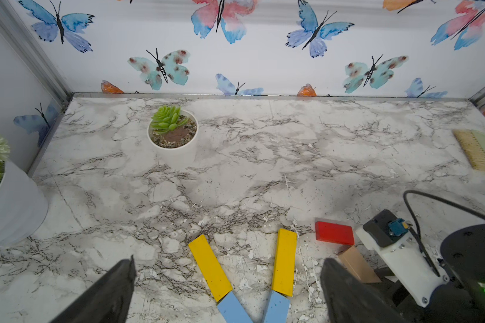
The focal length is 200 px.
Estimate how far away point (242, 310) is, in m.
0.29
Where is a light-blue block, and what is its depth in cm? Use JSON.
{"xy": [231, 309], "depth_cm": 28.8}
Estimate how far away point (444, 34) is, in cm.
46.4
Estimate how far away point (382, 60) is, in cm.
50.7
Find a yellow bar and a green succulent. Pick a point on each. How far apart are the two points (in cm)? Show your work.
Yellow bar: pixel (207, 263), depth: about 31.6 cm
Green succulent: pixel (166, 121), depth: about 33.8 cm
Difference across the image: about 22.8 cm
Depth difference = 33.8 - 31.6 = 2.2 cm
Total distance = sqrt(difference across the image^2 + depth difference^2) = sqrt(22.8^2 + 2.2^2) = 22.9 cm
